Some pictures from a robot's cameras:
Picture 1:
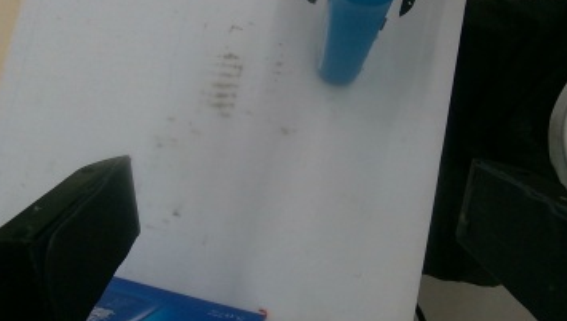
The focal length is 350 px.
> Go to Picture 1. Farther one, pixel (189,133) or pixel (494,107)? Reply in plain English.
Given pixel (189,133) and pixel (494,107), the farther one from the lens is pixel (494,107).
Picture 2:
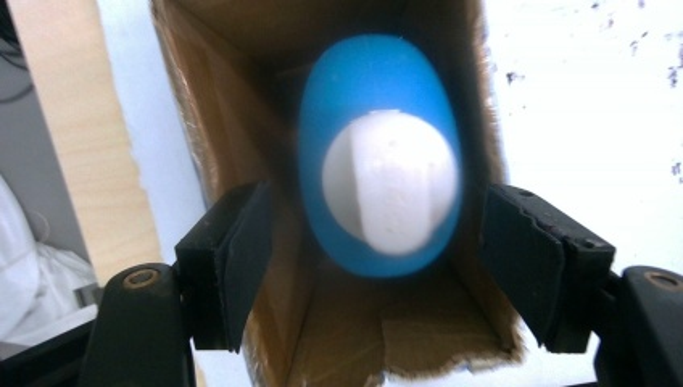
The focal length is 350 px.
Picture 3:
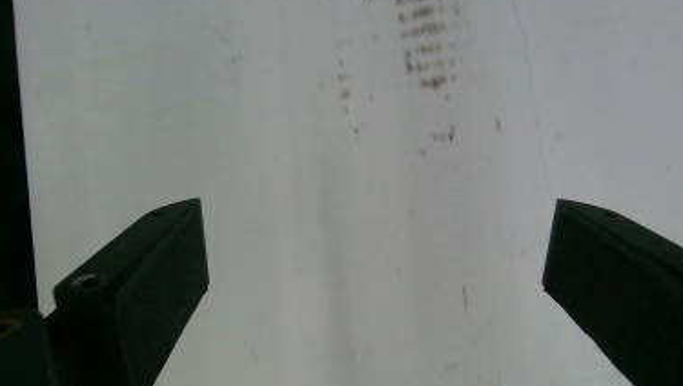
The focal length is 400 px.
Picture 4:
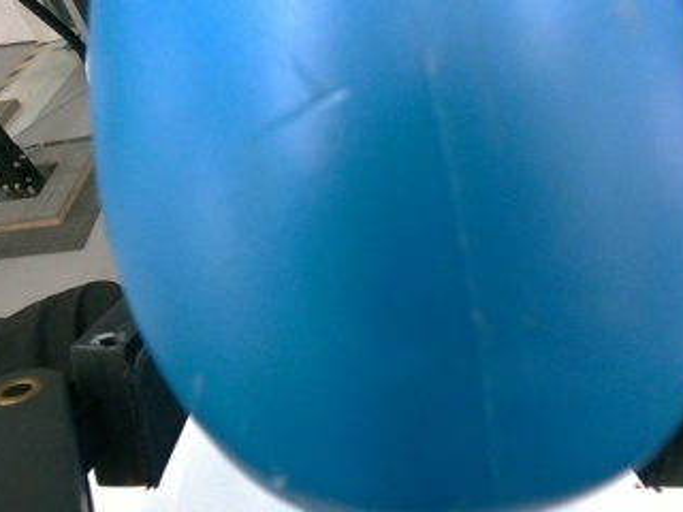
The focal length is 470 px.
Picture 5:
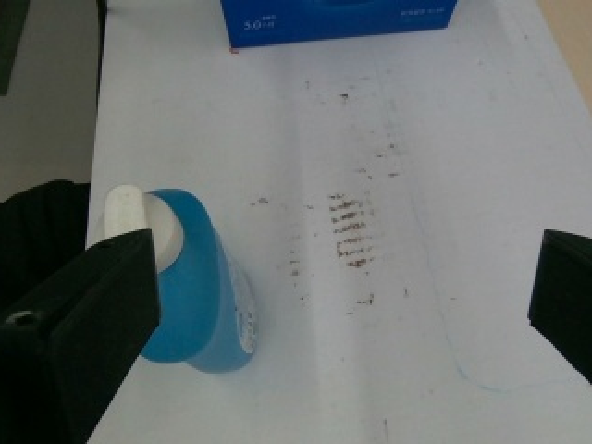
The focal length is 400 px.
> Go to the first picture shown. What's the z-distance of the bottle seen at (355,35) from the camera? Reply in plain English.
The camera is separated from the bottle seen at (355,35) by 263 mm.
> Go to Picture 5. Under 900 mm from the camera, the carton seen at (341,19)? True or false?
true
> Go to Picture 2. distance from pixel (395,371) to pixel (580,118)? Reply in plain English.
The Euclidean distance from pixel (395,371) to pixel (580,118) measures 242 mm.
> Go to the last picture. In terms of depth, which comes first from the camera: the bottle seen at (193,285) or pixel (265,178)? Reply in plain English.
Of the bottle seen at (193,285) and pixel (265,178), the lower depth value goes to the bottle seen at (193,285).
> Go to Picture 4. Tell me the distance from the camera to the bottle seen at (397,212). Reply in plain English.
The bottle seen at (397,212) has a depth from the camera of 44 mm.
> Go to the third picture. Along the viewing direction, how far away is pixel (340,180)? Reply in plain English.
Relative to the camera, pixel (340,180) sits at a depth of 233 mm.
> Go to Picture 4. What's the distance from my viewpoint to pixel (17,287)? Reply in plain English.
The distance from the camera to pixel (17,287) comes out to 1185 mm.
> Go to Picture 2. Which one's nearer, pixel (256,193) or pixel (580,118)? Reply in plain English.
From the camera's viewpoint, the closer of pixel (256,193) and pixel (580,118) is pixel (256,193).
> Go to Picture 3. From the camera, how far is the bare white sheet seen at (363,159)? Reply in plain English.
The estimated depth of the bare white sheet seen at (363,159) from the camera is 235 mm.
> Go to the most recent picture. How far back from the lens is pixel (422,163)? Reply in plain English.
The depth of pixel (422,163) is 385 mm.
